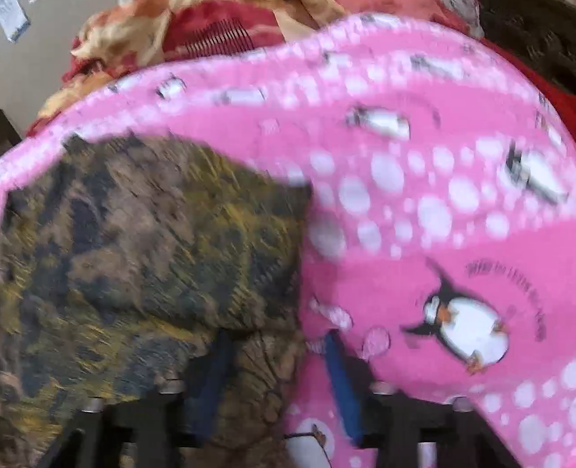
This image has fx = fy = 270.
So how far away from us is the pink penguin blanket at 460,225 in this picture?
121 millimeters

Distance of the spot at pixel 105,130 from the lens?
210 millimeters

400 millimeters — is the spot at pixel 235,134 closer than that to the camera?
yes

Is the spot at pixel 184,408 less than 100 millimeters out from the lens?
yes

